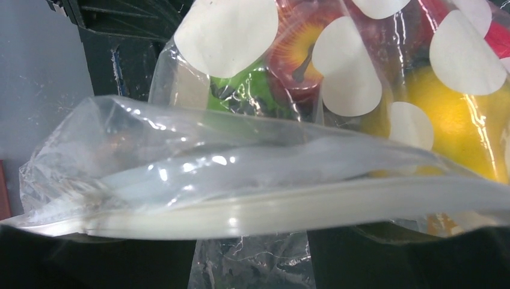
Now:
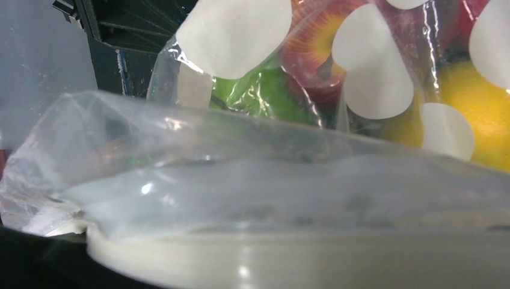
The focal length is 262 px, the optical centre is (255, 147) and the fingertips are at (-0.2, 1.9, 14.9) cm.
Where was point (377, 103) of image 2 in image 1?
[351, 103]
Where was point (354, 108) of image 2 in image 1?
[330, 106]
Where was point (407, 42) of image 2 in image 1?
[378, 48]
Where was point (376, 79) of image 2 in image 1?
[350, 82]
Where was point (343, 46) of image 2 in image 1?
[322, 53]
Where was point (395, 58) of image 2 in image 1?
[366, 64]
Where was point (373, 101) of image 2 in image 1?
[348, 101]
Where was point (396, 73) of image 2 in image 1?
[367, 76]
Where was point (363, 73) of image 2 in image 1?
[339, 77]
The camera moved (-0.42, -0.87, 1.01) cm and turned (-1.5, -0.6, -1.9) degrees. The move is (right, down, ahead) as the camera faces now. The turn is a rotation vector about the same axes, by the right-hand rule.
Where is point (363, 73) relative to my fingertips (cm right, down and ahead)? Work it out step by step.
Same point in image 1: (339, 77)
Lens distortion: too large to triangulate
Estimated depth ≈ 14.5 cm
Right of the camera = (x − centre x) × depth / focal length = (363 − 255) × 14.5 / 262 = 6.0 cm
Down from the camera = (y − centre y) × depth / focal length = (73 − 147) × 14.5 / 262 = -4.1 cm
Offset = (right, down, depth) − fingertips = (6.0, -4.1, 14.5) − (-0.2, 1.9, 14.9) = (6.2, -6.0, -0.4) cm
If I closed now, would that point be between the fingertips? no
